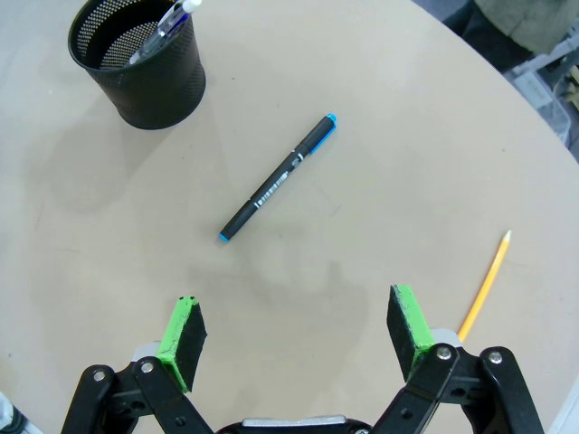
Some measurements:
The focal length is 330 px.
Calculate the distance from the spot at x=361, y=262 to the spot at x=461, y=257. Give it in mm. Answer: Somewhere around 100 mm.
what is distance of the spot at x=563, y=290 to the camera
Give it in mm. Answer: Its depth is about 289 mm.
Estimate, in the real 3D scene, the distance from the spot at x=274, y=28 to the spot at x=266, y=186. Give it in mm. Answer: Around 154 mm, point to point.
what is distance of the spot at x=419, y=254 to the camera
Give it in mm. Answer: 264 mm, roughly.
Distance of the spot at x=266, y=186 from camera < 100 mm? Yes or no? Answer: no
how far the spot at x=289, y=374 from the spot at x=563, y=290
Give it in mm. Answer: Estimated: 332 mm.
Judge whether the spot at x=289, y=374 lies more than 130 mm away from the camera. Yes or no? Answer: yes
